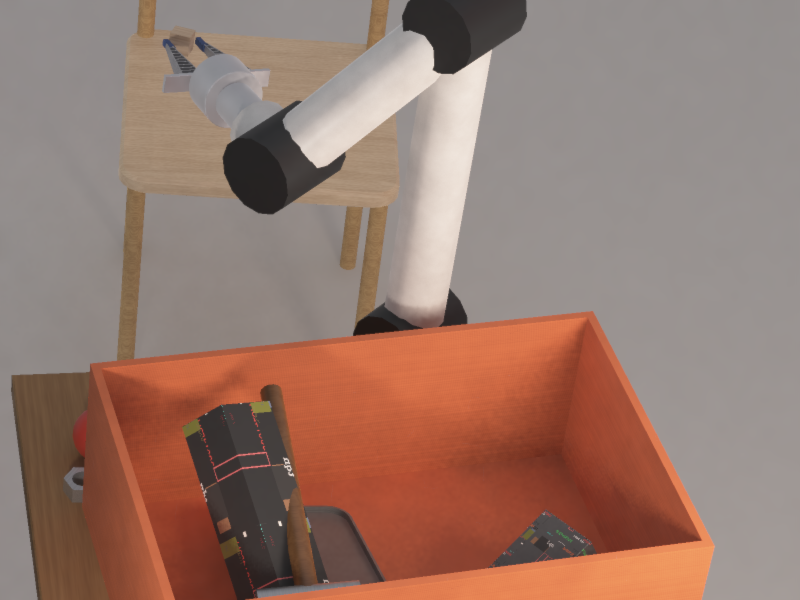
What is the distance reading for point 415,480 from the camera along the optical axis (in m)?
3.54

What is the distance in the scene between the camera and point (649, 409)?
196.74 inches

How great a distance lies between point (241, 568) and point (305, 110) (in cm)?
51.3

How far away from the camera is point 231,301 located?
5.10 m

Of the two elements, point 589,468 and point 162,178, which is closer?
point 589,468

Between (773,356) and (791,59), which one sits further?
(791,59)

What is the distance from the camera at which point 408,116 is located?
18.304 feet

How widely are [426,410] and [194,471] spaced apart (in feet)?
0.93

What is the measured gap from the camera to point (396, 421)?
3486 mm

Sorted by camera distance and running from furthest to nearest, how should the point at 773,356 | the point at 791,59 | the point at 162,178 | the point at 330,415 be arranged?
the point at 791,59 → the point at 773,356 → the point at 162,178 → the point at 330,415

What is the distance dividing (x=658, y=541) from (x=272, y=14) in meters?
2.67

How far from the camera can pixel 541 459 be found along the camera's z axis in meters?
3.59

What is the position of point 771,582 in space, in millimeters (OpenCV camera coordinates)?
(590, 449, 4702)

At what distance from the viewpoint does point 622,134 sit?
5.61m

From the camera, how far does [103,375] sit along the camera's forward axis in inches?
130.26

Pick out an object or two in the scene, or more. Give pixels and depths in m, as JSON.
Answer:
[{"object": "cube", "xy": [182, 39], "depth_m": 3.541}]

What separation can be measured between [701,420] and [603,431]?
1563mm

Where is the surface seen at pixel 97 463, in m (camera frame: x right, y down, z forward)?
(-0.339, 0.183, 3.322)
